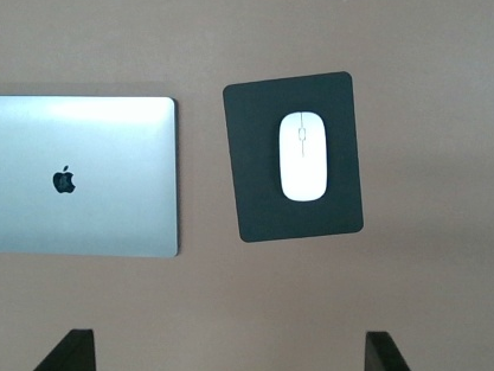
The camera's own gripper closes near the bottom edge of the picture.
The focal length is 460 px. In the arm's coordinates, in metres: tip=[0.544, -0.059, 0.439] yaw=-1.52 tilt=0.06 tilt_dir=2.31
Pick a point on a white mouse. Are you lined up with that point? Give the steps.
White mouse: at (303, 129)
Spot straight below the gripper: (267, 185)
Error right in the image: about 0.047 m
Error up in the image: about 0.073 m
Image right, in the arm's axes = (cos(yaw), sin(yaw)) = (cos(-1.52), sin(-1.52)) = (0.051, -0.999)
Image up, in the arm's axes = (-sin(yaw), cos(yaw)) = (0.999, 0.051)
Move = error right * image right + error up * image up = 0.047 * (0.051, -0.999) + 0.073 * (0.999, 0.051) = (0.075, -0.043) m
New position = tip + move = (0.544, -0.059) + (0.075, -0.043) = (0.619, -0.102) m
Distance to move = sqrt(0.075^2 + (-0.043)^2) = 0.086 m
Lined up (within 0.02 m)? 0.086 >= 0.02, so no
